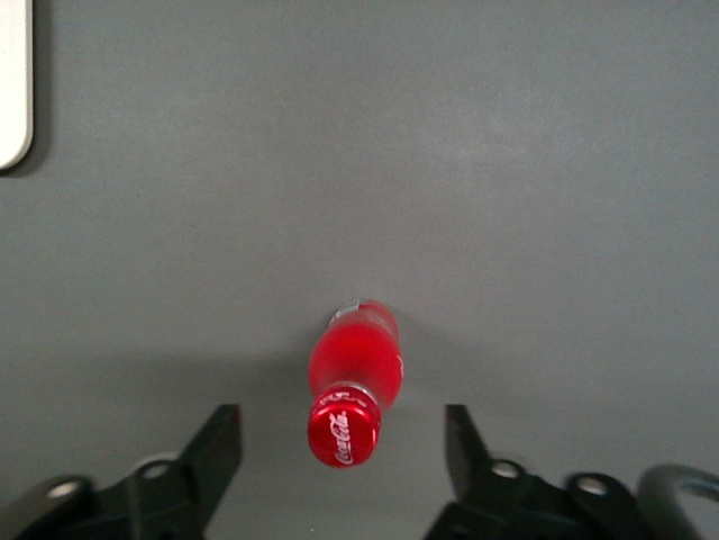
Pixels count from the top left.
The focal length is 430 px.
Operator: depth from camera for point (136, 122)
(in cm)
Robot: Approximately 33.1 cm.
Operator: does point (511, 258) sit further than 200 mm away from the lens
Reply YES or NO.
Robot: YES
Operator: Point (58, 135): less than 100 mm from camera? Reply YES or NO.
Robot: NO
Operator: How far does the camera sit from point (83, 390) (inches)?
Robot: Roughly 13.6 in from the viewpoint.
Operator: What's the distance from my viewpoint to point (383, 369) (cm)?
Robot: Roughly 22.4 cm.
